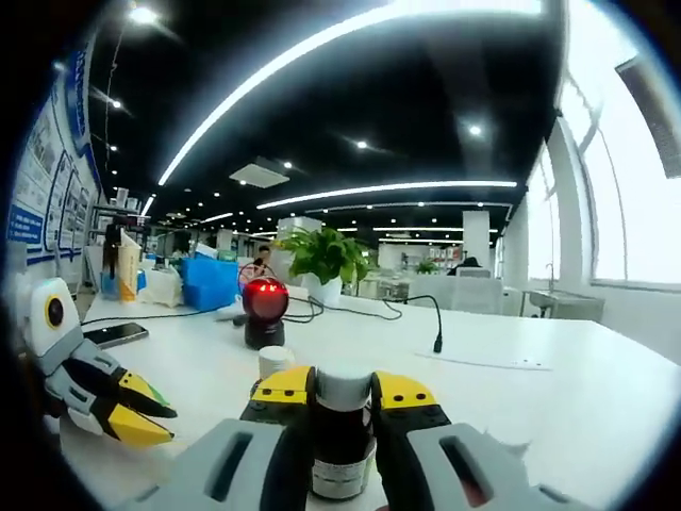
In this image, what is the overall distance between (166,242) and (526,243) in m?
8.624

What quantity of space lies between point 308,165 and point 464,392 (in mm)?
4076

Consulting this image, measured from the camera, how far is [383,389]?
0.278ft

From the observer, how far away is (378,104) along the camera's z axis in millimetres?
2239

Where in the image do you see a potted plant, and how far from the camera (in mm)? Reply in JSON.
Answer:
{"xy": [318, 263], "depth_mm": 822}

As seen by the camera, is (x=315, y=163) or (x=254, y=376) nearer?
(x=254, y=376)

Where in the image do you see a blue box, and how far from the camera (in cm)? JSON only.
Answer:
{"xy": [210, 283], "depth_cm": 54.5}

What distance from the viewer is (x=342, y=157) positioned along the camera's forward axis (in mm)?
3440

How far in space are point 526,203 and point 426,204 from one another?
226.1 centimetres

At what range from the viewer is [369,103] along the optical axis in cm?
222.9

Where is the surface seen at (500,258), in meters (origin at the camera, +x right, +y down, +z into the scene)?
(3.884, -0.121, 4.960)

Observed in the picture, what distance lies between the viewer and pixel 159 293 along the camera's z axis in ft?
1.602

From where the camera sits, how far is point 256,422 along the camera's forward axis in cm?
5.9

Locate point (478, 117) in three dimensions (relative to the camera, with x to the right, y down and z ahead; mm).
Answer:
(1606, -1845, 2083)

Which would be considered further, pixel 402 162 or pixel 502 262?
pixel 502 262

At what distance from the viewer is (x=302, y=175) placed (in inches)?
159.55

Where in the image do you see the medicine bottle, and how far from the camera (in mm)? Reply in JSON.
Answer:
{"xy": [341, 441], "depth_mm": 89}

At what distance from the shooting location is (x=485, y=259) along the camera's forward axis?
4.599m

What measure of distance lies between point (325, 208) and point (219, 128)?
3.008m

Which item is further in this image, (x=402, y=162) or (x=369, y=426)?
(x=402, y=162)
